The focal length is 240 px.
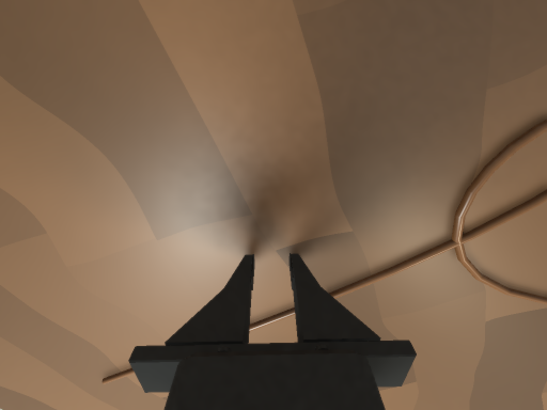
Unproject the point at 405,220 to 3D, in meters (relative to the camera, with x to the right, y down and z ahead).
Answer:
(0.074, 0.009, 0.137)

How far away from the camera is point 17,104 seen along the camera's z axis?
0.346 feet

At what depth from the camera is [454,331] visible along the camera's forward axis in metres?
0.187

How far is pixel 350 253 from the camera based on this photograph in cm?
14.8

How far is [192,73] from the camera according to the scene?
100 millimetres

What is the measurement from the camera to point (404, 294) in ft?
0.544

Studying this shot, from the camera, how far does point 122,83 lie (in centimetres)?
10.2

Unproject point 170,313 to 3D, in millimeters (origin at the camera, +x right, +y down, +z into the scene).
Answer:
(-73, 77, 173)

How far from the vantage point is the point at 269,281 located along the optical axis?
15.9 cm

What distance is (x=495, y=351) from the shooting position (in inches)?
7.89

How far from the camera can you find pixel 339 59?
0.322 ft

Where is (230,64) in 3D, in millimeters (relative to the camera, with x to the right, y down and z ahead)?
(-18, -57, 99)
